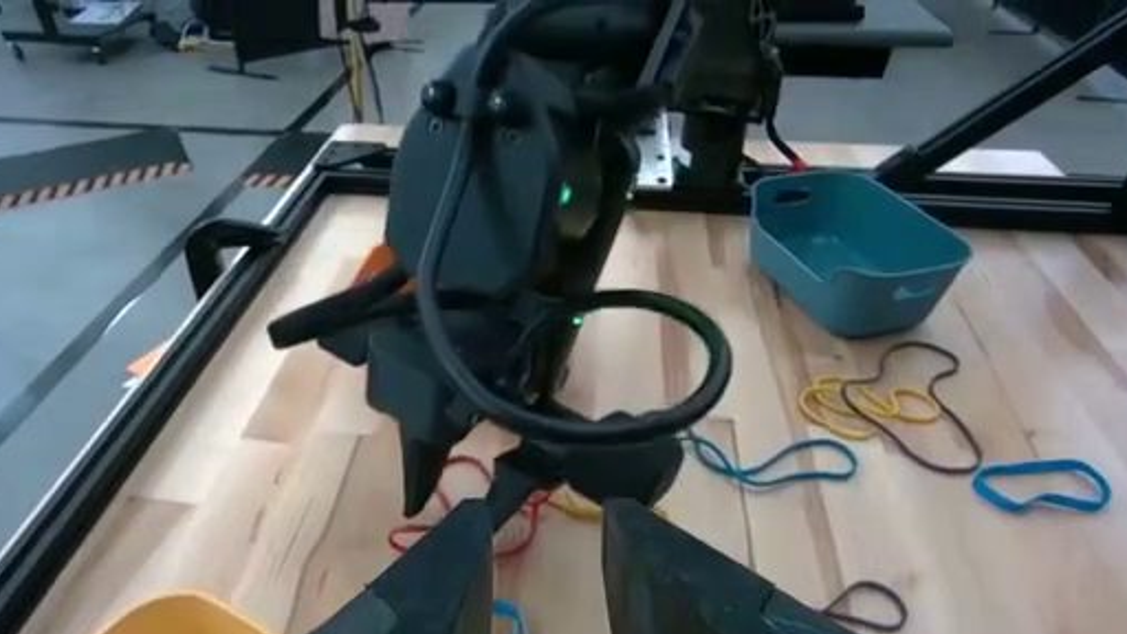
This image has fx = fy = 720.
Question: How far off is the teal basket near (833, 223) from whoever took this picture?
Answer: 23.5 in

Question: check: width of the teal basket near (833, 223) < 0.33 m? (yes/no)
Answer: yes

